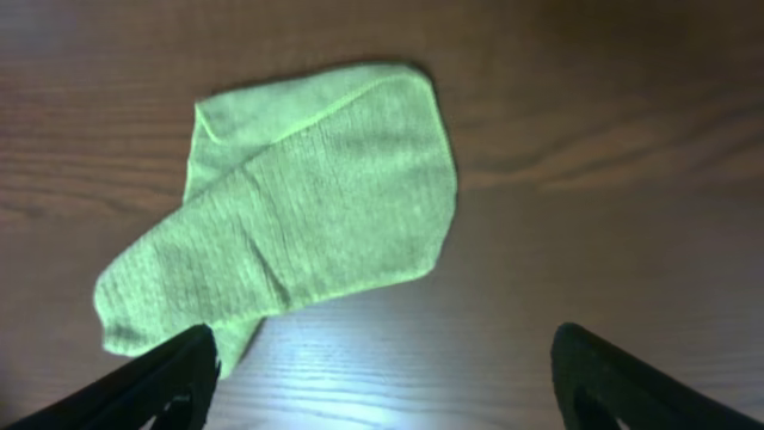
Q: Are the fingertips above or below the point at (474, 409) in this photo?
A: In the photo, the fingertips are above the point at (474, 409).
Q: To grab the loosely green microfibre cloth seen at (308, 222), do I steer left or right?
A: Left, no doubt.
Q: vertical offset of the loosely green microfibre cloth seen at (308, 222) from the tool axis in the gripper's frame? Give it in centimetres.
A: It's 5.4 cm down.
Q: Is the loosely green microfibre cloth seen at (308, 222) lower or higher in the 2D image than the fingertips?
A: The loosely green microfibre cloth seen at (308, 222) is higher in the 2D image.
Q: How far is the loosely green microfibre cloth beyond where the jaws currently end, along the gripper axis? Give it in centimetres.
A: Still 18.5 cm.
